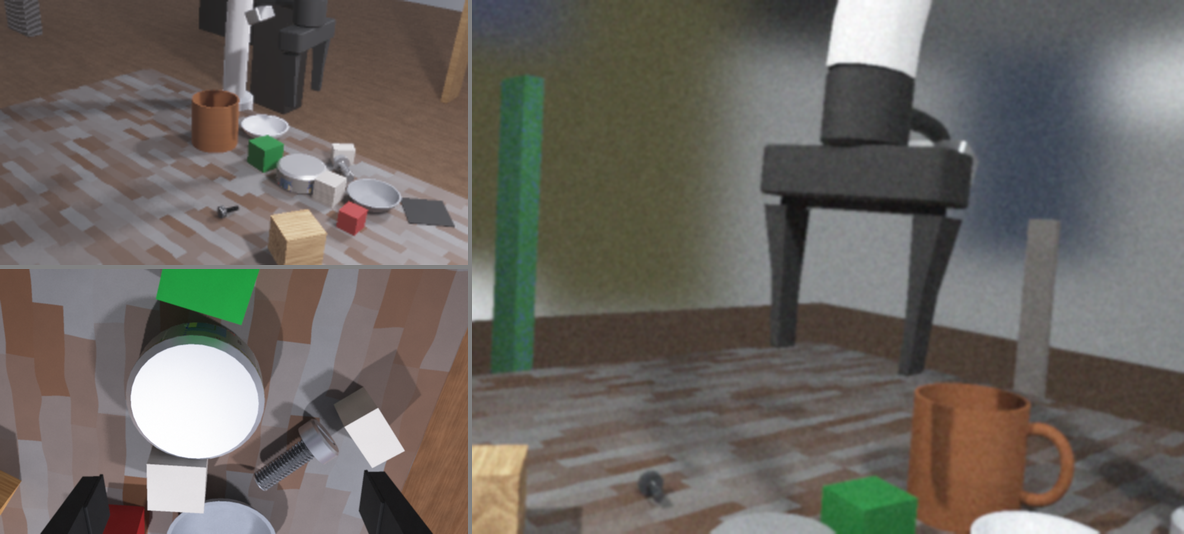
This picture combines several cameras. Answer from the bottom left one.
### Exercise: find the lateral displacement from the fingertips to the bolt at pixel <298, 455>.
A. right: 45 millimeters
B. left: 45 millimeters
A. right: 45 millimeters

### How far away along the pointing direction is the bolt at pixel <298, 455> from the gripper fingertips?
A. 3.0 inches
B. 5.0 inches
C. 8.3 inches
B. 5.0 inches

